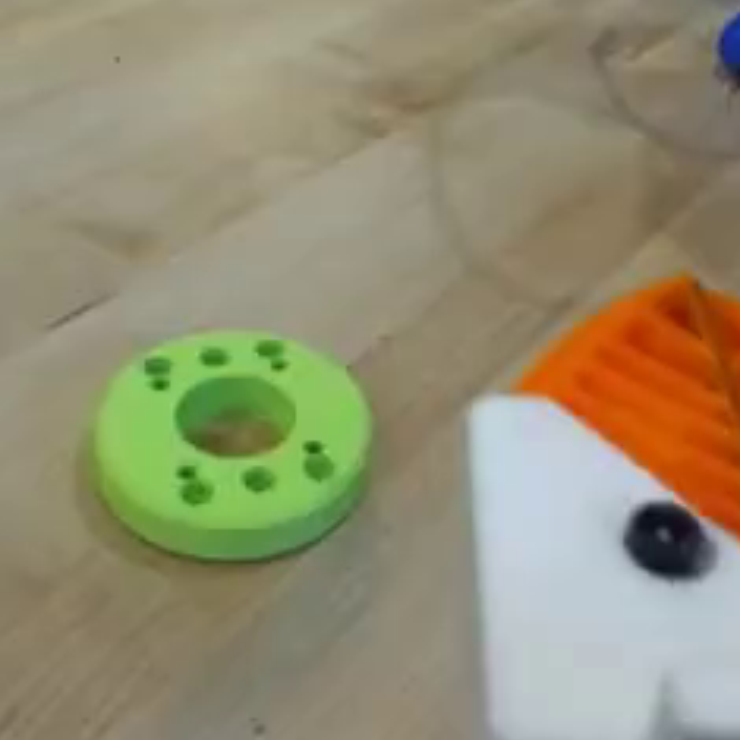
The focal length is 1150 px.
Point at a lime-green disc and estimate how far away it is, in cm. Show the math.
Location: (228, 442)
Opposite edges: (86, 445), (370, 445)
Span in pixels = 370 - 86 = 284 px
Physical span ≈ 8.8 cm
Depth = focal length · physical span / span in pixels = 1150 · 8.8 / 284 = 35.6 cm
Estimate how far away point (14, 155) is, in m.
0.511
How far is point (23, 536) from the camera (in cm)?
34.6
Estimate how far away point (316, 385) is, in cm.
38.6
